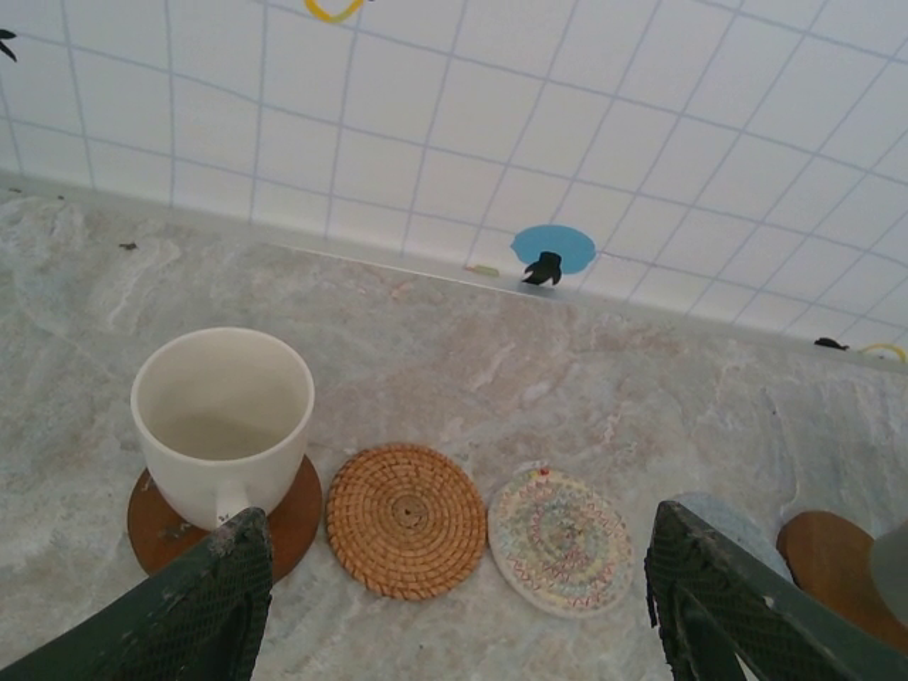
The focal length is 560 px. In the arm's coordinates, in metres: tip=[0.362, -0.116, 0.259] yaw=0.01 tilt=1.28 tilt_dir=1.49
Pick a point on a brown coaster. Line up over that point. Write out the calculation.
Brown coaster: at (162, 535)
Where the gripper would land: below the image
Offset right in the image ≈ -0.103 m
Offset up in the image ≈ 0.099 m
Image right, in the arm's axes = (cos(yaw), sin(yaw)) = (cos(0.01), sin(0.01)) = (1.000, 0.010)
Image up, in the arm's axes = (-sin(yaw), cos(yaw)) = (-0.010, 1.000)
Move = offset right × image right + offset up × image up = -0.103 × (1.000, 0.010) + 0.099 × (-0.010, 1.000) = (-0.104, 0.098) m
Goal = tip + move = (0.362, -0.116) + (-0.104, 0.098) = (0.258, -0.018) m
Distance to move = √((-0.104)² + 0.098²) = 0.143 m
Lined up to begin with (within 0.02 m)? 0.143 ≥ 0.02, so no
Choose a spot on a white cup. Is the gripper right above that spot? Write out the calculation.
White cup: at (222, 400)
Where the gripper would land: below the image
Offset right in the image ≈ -0.084 m
Offset up in the image ≈ 0.153 m
Image right, in the arm's axes = (cos(yaw), sin(yaw)) = (cos(0.01), sin(0.01)) = (1.000, 0.010)
Image up, in the arm's axes = (-sin(yaw), cos(yaw)) = (-0.010, 1.000)
Move = offset right × image right + offset up × image up = -0.084 × (1.000, 0.010) + 0.153 × (-0.010, 1.000) = (-0.086, 0.152) m
Goal = tip + move = (0.362, -0.116) + (-0.086, 0.152) = (0.276, 0.036) m
Distance to move = √((-0.086)² + 0.152²) = 0.175 m
Lined up (within 0.02 m)? 0.175 ≥ 0.02, so no
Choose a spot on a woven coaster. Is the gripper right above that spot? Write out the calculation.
Woven coaster: at (405, 510)
Where the gripper would land: below the image
Offset right in the image ≈ 0.035 m
Offset up in the image ≈ 0.138 m
Image right, in the arm's axes = (cos(yaw), sin(yaw)) = (cos(0.01), sin(0.01)) = (1.000, 0.010)
Image up, in the arm's axes = (-sin(yaw), cos(yaw)) = (-0.010, 1.000)
Move = offset right × image right + offset up × image up = 0.035 × (1.000, 0.010) + 0.138 × (-0.010, 1.000) = (0.034, 0.138) m
Goal = tip + move = (0.362, -0.116) + (0.034, 0.138) = (0.396, 0.022) m
Distance to move = √(0.034² + 0.138²) = 0.142 m
Lined up (within 0.02 m)? 0.142 ≥ 0.02, so no
